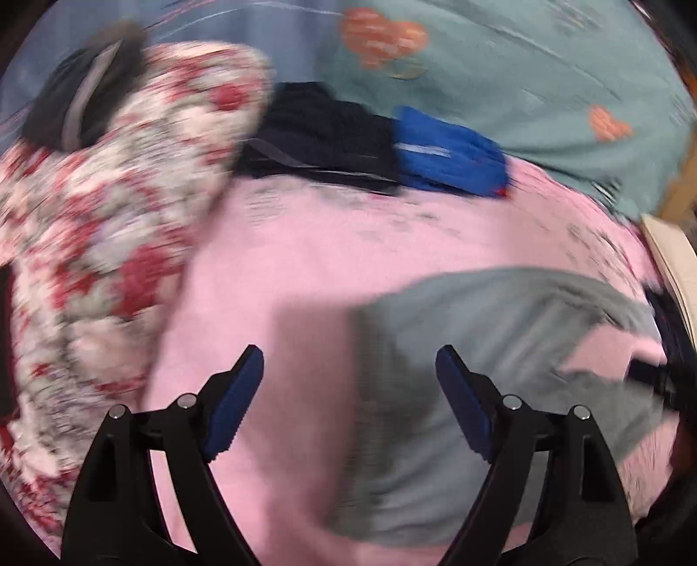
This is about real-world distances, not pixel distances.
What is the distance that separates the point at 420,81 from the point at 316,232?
0.378 meters

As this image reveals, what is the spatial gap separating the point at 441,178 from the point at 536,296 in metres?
0.216

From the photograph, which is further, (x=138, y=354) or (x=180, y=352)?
(x=180, y=352)

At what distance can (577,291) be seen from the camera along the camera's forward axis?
0.313 meters

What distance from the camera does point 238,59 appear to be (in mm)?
283

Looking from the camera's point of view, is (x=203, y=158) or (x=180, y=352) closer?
(x=180, y=352)

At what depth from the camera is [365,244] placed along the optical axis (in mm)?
308

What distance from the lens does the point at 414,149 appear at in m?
0.370

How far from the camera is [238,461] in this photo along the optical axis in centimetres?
16.1

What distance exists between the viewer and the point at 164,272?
0.208 meters

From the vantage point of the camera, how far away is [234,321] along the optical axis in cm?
23.5

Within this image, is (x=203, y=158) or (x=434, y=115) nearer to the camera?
(x=203, y=158)

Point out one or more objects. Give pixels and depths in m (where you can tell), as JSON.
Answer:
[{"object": "folded navy garment", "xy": [323, 135], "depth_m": 0.359}, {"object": "grey pants", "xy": [471, 348], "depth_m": 0.231}, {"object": "bulky floral quilt", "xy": [104, 227]}, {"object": "folded bright blue garment", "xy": [449, 157], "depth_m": 0.369}, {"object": "pink bedsheet", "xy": [349, 244], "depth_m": 0.305}]

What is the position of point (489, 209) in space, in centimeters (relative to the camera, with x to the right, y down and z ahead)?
(23.3, -11.3, 38.7)

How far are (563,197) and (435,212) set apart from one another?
0.411 metres

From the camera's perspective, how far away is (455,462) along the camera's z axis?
0.168 meters

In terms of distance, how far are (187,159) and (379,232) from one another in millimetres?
240

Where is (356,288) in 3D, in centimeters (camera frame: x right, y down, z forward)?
(0.9, 1.1, 27.3)
